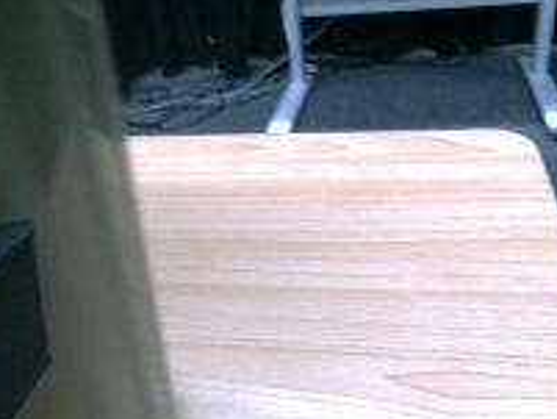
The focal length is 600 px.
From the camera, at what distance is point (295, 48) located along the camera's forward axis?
1893mm

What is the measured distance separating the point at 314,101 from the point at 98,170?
1.846 metres

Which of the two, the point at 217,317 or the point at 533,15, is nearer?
the point at 217,317

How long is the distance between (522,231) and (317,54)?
6.276ft

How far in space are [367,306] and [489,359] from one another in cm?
5.3

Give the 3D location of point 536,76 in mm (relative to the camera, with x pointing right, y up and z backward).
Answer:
(786, 406, -1809)

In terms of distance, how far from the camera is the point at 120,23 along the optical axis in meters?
2.037

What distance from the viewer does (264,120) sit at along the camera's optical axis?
6.028 feet

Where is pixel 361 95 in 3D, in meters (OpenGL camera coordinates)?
(0.267, 0.365, -1.918)

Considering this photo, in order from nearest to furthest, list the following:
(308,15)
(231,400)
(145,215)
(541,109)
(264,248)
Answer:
(231,400) < (264,248) < (145,215) < (541,109) < (308,15)

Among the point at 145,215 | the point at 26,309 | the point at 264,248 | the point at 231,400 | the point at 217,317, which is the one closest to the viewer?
the point at 26,309

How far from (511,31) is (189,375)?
81.79 inches

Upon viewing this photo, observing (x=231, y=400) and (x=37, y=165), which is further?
(x=231, y=400)

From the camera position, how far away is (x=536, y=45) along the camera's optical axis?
70.49 inches

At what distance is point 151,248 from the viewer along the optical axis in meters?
0.306

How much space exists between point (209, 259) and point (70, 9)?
0.677ft

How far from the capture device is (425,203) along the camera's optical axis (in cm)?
30.9

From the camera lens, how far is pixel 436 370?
8.80 inches

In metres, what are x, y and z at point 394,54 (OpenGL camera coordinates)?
(0.411, 0.548, -2.102)

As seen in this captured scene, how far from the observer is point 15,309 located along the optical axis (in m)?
0.082

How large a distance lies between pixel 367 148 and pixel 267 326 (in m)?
0.151

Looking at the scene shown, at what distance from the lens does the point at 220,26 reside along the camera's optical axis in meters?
2.043
